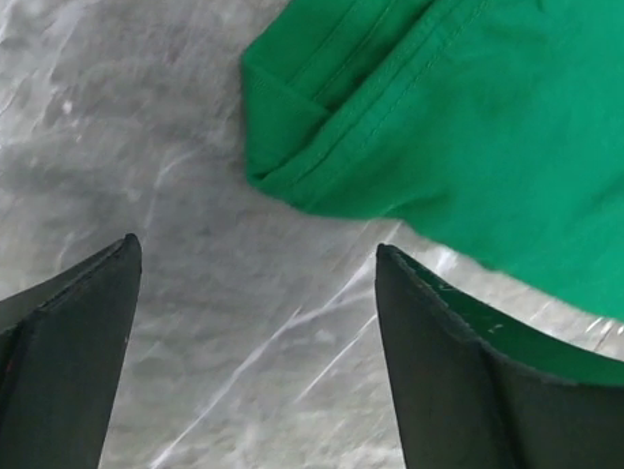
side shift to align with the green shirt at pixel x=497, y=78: 7.1 cm to the right
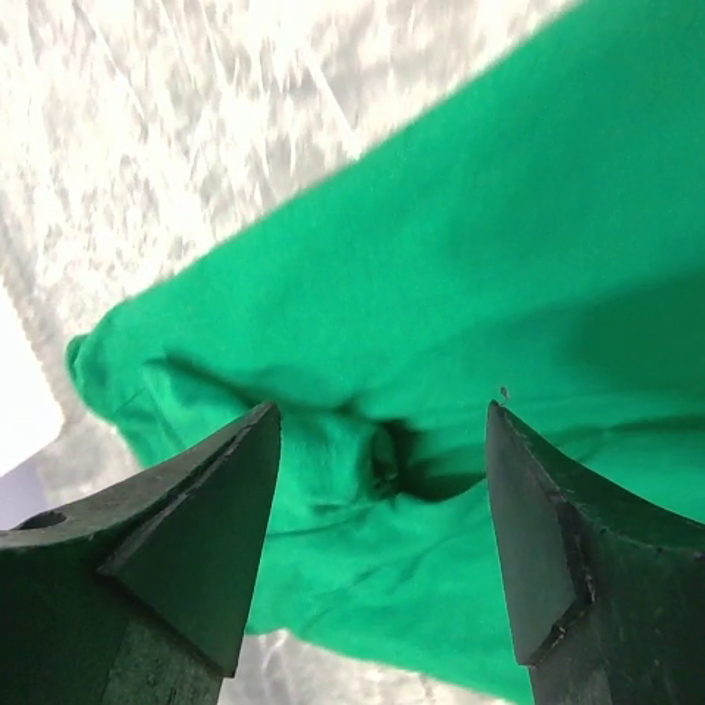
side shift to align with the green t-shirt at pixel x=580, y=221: 5.3 cm to the right
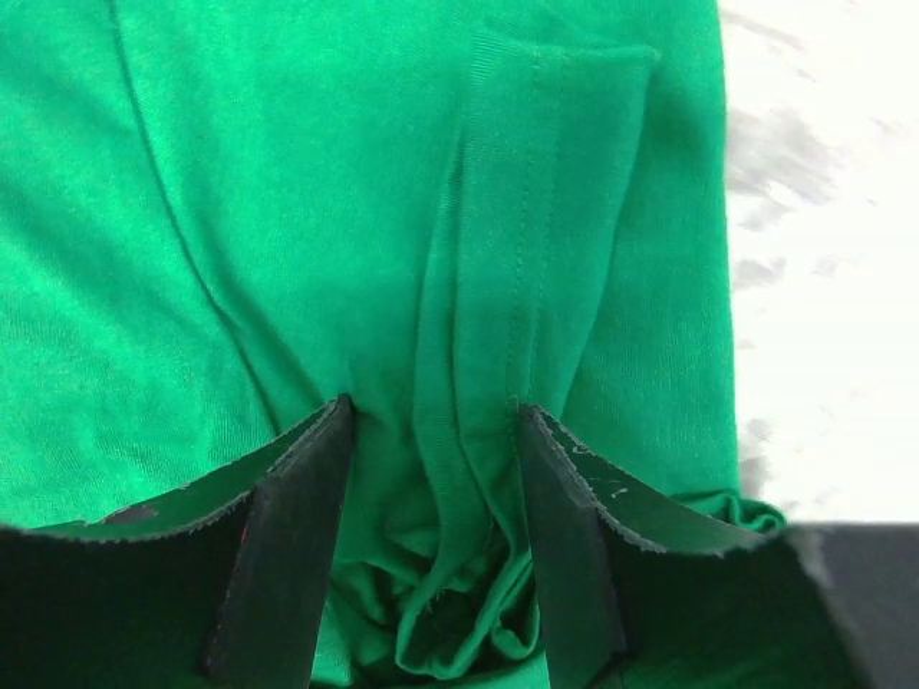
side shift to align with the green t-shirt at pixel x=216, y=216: 5.5 cm to the left
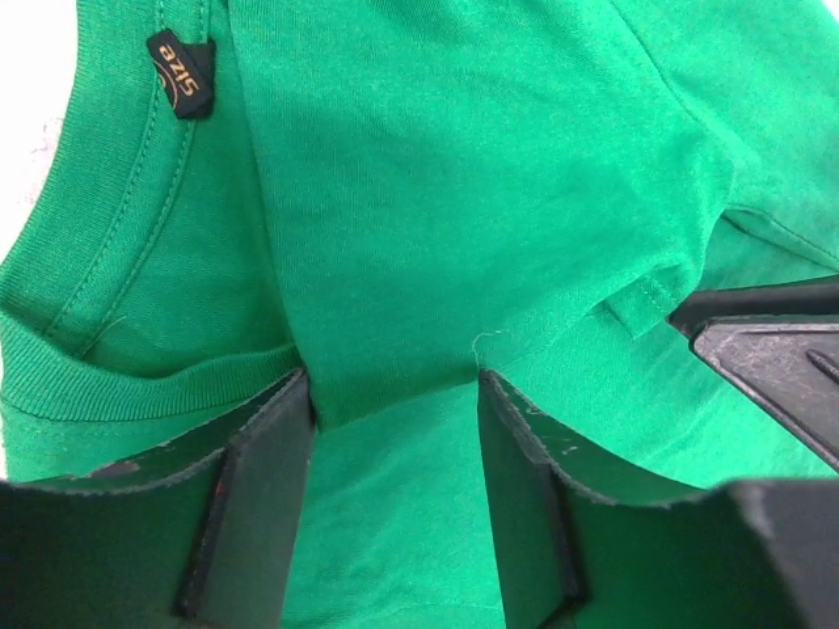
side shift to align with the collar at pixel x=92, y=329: 7.5 cm to the left
